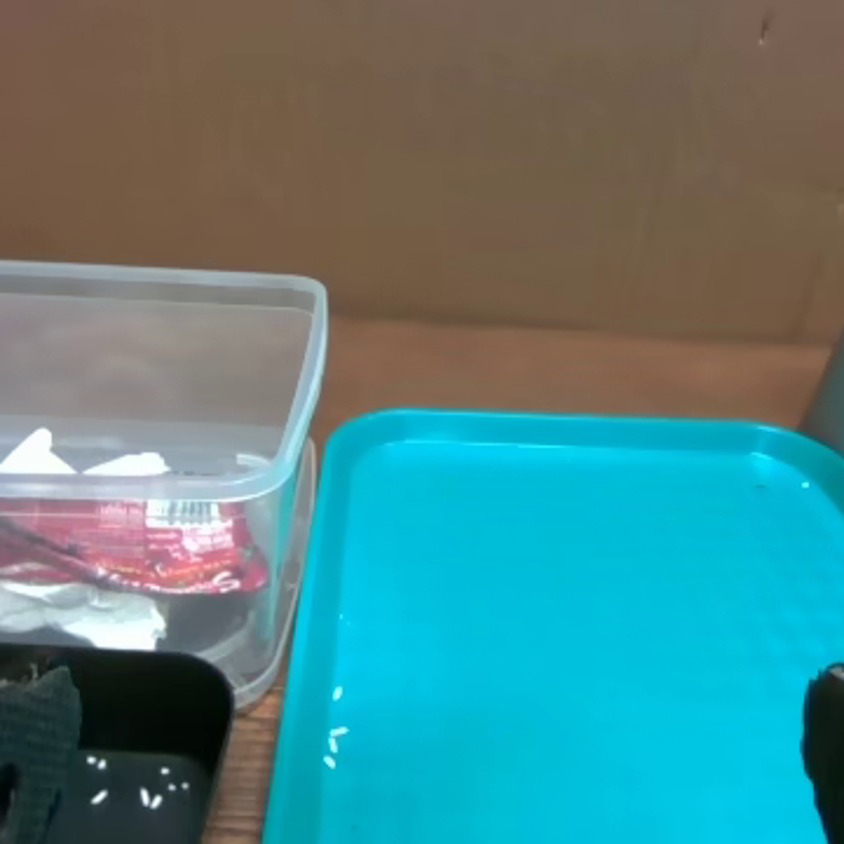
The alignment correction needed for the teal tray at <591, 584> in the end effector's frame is 3 in to the right and 6 in down.
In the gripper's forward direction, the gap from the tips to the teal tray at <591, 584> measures 9 in.
